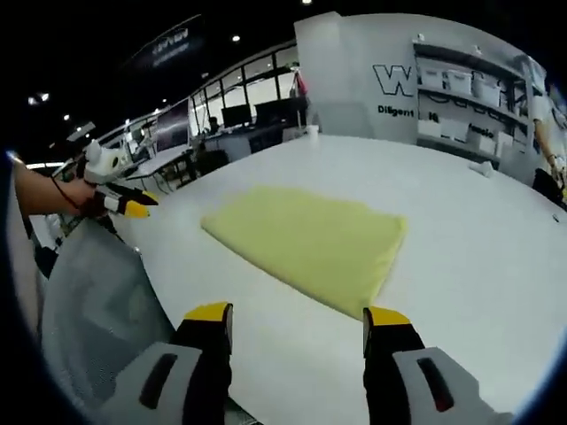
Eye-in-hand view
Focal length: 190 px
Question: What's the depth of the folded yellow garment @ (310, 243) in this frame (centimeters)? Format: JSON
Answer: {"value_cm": 29.1}

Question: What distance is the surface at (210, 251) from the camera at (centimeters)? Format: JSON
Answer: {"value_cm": 30.9}

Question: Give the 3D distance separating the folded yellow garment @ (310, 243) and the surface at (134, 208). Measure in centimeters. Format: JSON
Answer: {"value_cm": 33.2}

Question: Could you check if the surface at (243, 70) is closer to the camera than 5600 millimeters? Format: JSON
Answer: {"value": true}

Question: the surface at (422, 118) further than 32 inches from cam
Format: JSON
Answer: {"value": true}

